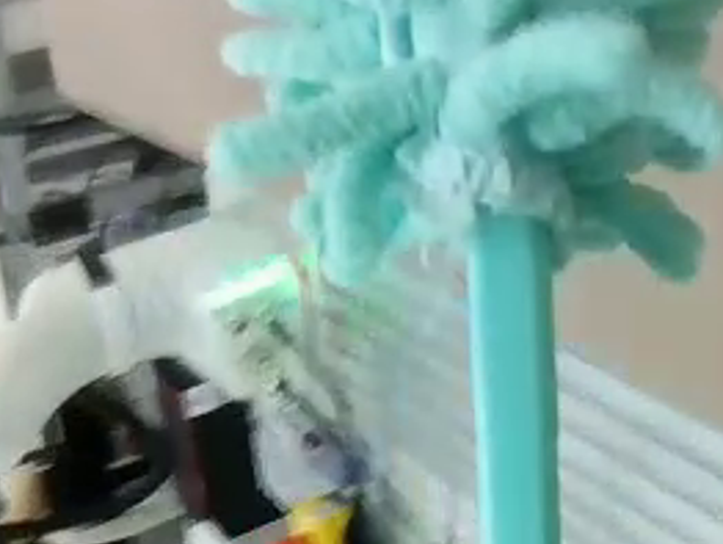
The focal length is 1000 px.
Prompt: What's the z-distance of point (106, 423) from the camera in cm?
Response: Roughly 300.6 cm.

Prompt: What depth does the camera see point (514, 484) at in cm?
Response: The depth is 11.3 cm.

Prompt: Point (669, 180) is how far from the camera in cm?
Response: Somewhere near 34.7 cm.

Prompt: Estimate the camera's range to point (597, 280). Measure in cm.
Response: Looks like 39.7 cm.

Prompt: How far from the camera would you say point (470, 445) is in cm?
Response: About 78.7 cm.

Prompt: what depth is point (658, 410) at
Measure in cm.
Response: Around 58.3 cm.

